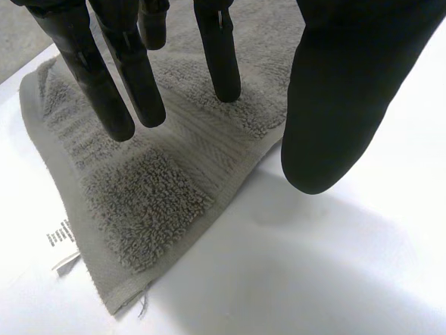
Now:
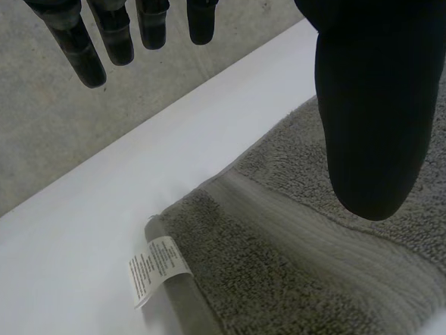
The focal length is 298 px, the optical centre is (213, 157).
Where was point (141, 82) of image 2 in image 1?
[5, 24]
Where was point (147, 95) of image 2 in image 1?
[15, 38]
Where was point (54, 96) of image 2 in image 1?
out of view
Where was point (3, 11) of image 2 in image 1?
out of view
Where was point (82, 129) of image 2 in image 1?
out of view
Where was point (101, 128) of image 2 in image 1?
out of view
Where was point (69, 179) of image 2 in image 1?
out of view
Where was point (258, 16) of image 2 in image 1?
out of view
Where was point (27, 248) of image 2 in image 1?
out of view
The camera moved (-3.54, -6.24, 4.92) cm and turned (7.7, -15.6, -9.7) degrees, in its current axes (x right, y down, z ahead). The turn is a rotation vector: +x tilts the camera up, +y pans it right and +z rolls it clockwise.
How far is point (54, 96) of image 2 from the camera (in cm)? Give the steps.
Match in image 1: out of view, so can't triangulate
Depth by eye ~ 56.6 cm
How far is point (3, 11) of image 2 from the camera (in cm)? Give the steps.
Match in image 1: out of view, so can't triangulate
Depth by eye ~ 50.1 cm
